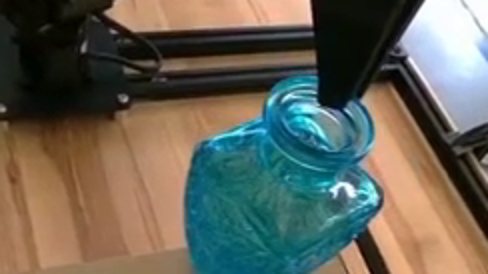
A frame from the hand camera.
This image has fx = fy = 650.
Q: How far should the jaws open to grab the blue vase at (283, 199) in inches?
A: 2.8 inches.
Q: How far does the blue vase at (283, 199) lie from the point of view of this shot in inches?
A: 10.7 inches.
